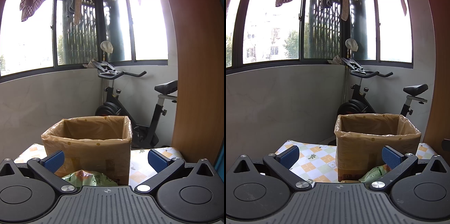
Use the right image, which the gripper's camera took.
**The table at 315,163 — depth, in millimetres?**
519 millimetres

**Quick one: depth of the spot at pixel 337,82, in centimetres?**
139.4 centimetres

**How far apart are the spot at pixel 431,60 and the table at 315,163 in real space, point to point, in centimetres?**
117.5 centimetres

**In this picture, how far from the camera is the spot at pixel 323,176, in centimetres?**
44.6 centimetres

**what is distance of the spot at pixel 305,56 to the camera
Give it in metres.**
1.228 metres

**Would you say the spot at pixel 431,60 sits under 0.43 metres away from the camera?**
no

